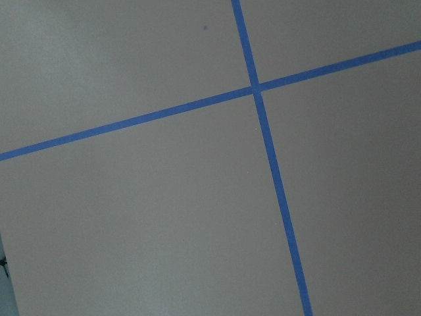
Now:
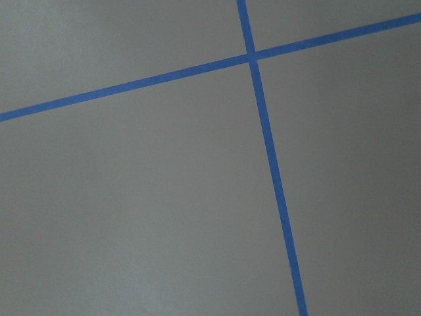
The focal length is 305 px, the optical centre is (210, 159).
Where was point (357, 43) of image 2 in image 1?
[357, 72]
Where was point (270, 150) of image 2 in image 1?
[275, 176]
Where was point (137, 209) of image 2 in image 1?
[150, 234]
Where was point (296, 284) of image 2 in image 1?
[305, 307]
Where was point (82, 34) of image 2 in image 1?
[97, 72]
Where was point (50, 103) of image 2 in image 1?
[69, 136]
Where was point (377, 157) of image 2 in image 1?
[381, 182]
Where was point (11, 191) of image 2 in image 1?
[34, 218]
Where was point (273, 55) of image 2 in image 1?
[276, 86]
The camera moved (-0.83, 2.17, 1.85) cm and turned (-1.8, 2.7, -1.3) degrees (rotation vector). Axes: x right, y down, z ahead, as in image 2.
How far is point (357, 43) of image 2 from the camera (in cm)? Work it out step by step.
Match in image 1: (357, 72)
Lens distortion: small
Corrected for the turn = (357, 72) rotated by (1.8, -2.7, 1.3) degrees = (343, 67)
Parallax in y = 67 - 43 = 24 px
Pixels from centre = 67 - 159 = -92 px
Depth = (focal length × move down - pixels from centre × move ahead) / parallax = (305 × 2.17 - (-92) × 1.85) / 24 = (661.85 - (-170.2)) / 24 = 832.05 / 24 = 34.7 cm
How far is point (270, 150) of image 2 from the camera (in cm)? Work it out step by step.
Match in image 1: (275, 176)
Lens distortion: small
Corrected for the turn = (275, 176) rotated by (1.8, -2.7, 1.3) degrees = (260, 168)
Parallax in y = 168 - 150 = 18 px
Pixels from centre = 168 - 159 = 9 px
Depth = (focal length × move down - pixels from centre × move ahead) / parallax = (305 × 2.17 - 9 × 1.85) / 18 = (661.85 - 16.65) / 18 = 645.2 / 18 = 35.8 cm
